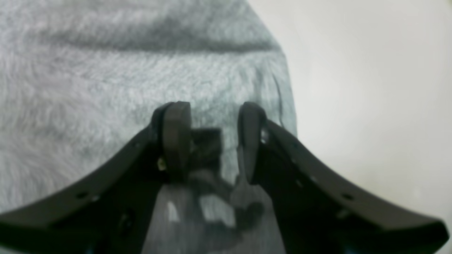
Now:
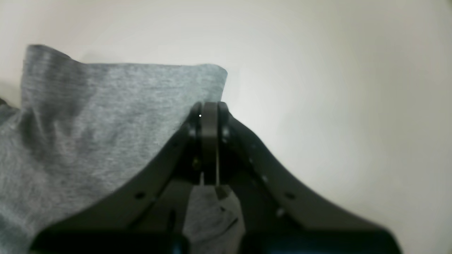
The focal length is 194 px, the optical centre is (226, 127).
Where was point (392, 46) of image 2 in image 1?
out of view
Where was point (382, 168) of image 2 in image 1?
[384, 28]
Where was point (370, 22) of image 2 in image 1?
out of view
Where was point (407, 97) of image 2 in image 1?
out of view
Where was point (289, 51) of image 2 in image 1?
out of view
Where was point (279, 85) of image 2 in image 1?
out of view
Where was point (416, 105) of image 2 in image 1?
out of view
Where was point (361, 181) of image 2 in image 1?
[359, 48]
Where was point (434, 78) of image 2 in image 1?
out of view
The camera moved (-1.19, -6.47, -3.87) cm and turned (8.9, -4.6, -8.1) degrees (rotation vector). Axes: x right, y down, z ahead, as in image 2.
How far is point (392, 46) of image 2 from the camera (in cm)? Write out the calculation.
Same point in image 1: out of view, so can't triangulate
Depth ≈ 17.5 cm
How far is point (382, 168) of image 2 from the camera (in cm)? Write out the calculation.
Same point in image 1: (384, 28)
Lens distortion: small
Corrected for the turn = (384, 28) rotated by (-8.9, 4.6, 8.1) degrees = (412, 82)
Parallax in y = 82 − 168 = -86 px
Pixels from centre = 82 − 127 = -45 px
Depth = (focal length × move down − pixels from centre × move ahead) / parallax = (194 × (-6.47) − (-45) × (-3.87)) / (-86) = (-1255.18 − 174.15) / (-86) = -1429.33 / (-86) = 16.6 cm
